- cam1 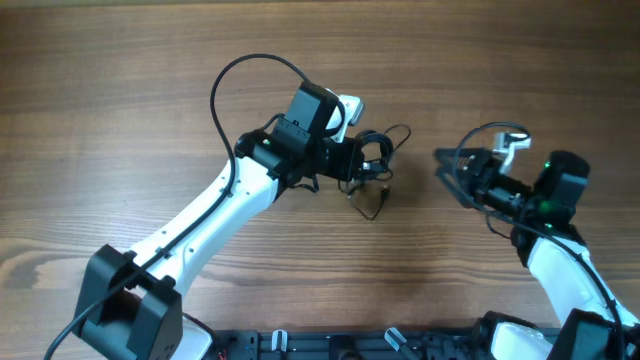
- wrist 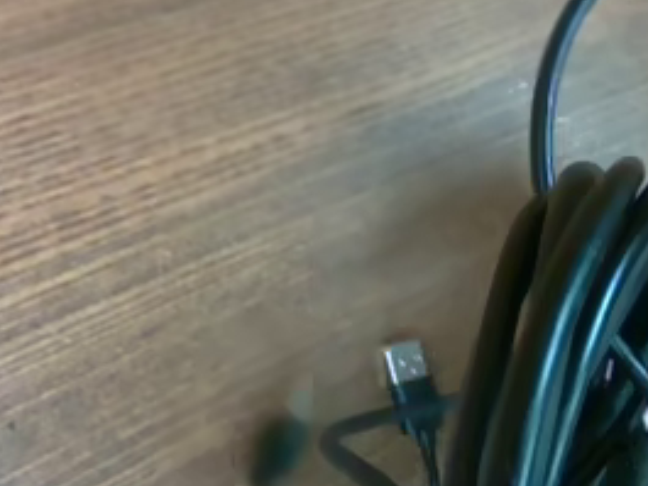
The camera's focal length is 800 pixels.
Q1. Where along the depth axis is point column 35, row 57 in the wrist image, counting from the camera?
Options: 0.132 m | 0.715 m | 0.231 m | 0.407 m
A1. 0.231 m

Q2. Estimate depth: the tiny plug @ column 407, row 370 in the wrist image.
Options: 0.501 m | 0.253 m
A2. 0.253 m

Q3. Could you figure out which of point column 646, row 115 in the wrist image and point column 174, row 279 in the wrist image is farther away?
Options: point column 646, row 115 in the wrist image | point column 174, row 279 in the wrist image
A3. point column 646, row 115 in the wrist image

